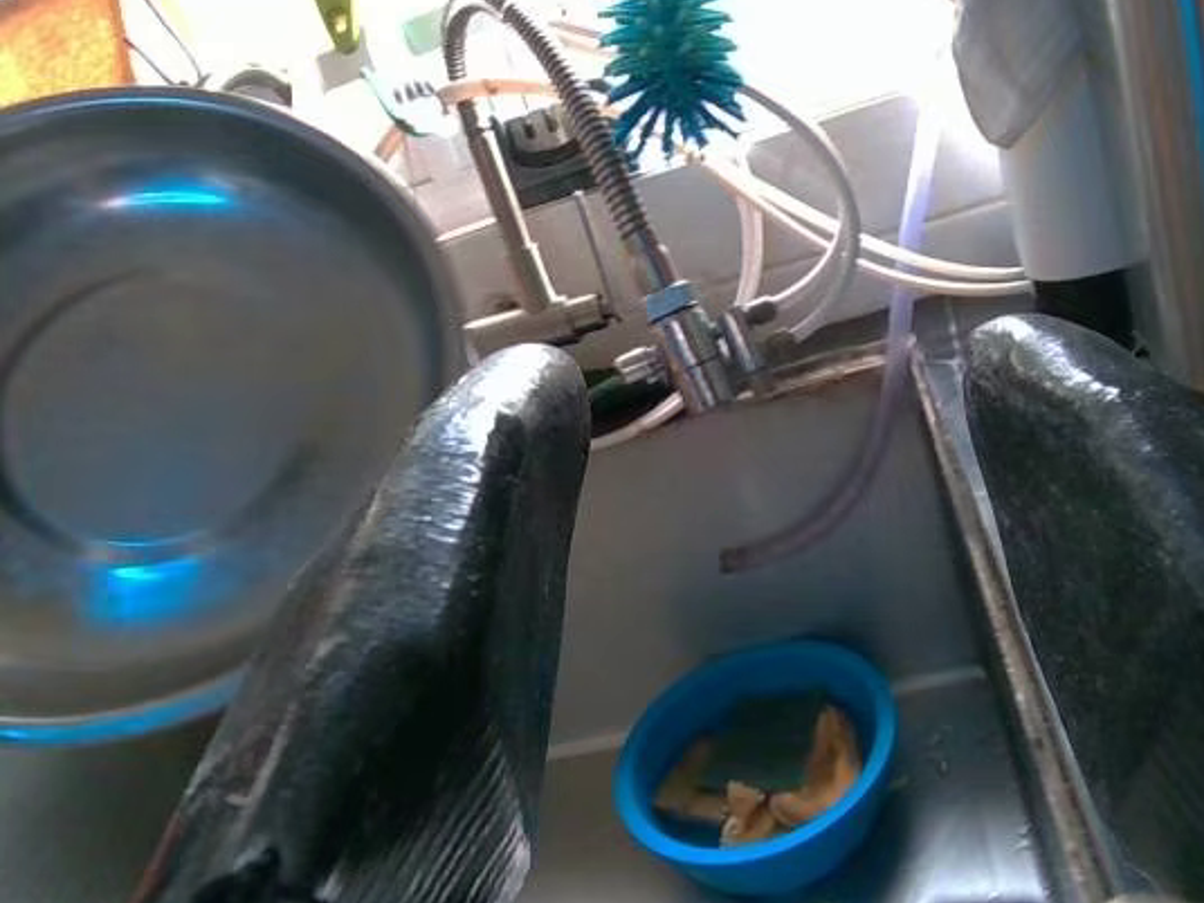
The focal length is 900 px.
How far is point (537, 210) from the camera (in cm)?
54.9
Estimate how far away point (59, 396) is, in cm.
28.4
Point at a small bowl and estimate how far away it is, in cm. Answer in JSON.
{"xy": [780, 863], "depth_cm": 42.7}
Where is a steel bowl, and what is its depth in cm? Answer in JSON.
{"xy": [232, 311], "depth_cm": 29.8}
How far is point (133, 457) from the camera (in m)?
0.28
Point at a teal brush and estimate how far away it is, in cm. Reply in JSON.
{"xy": [677, 81], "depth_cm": 34.9}
